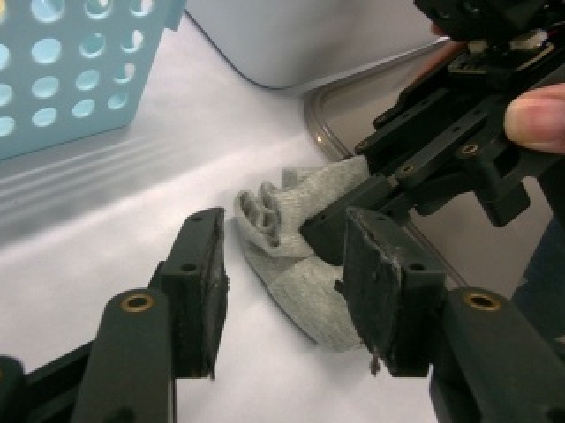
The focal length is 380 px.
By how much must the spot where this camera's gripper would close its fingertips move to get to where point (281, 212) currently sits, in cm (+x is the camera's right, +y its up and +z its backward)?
(-0.2, 0.7, -4.1)

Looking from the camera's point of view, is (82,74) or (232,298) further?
(232,298)

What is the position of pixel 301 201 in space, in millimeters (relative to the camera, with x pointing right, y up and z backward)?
(7, 4, -157)

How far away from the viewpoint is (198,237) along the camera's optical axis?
8.5 cm

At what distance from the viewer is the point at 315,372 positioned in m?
0.161

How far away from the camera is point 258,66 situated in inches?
8.88

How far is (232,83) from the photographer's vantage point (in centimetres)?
23.0

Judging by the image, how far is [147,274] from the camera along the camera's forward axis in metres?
0.146

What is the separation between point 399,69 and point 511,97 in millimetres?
203

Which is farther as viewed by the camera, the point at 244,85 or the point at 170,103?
the point at 244,85

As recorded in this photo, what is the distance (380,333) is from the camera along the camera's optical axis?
0.260ft

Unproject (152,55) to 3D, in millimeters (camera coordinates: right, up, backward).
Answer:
(-50, 60, -144)

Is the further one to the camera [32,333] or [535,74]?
[535,74]

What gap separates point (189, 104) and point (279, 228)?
0.094 m

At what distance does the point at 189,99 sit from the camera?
0.206 metres

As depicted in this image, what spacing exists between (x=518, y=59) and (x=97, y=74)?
15.9cm

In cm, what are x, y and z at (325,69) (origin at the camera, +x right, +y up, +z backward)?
(2.8, 9.5, -25.9)

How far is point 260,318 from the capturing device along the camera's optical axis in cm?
16.1

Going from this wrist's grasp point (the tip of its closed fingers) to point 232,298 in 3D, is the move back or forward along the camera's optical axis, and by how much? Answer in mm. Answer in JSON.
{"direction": "forward", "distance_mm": 45}

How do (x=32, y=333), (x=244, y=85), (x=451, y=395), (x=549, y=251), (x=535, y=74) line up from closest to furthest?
(x=451, y=395) → (x=32, y=333) → (x=535, y=74) → (x=244, y=85) → (x=549, y=251)

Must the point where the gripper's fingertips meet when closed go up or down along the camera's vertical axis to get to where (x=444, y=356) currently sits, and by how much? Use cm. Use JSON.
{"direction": "down", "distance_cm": 1.9}

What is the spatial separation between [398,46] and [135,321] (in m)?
0.324

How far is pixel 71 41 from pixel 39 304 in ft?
0.284

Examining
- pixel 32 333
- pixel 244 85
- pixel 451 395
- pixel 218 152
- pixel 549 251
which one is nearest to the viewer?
pixel 451 395

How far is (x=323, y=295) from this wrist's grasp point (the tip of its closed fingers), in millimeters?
53

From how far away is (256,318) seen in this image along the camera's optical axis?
0.160 metres
